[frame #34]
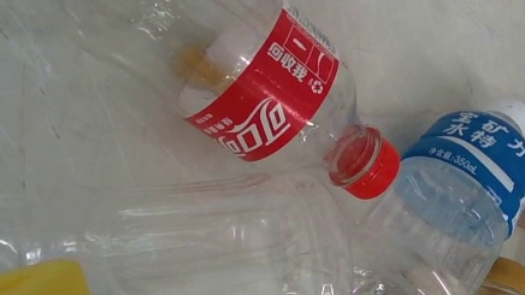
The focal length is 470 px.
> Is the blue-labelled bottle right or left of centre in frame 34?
Right
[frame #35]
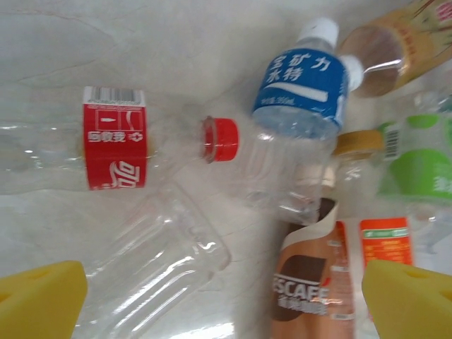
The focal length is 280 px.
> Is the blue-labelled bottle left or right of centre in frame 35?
Right
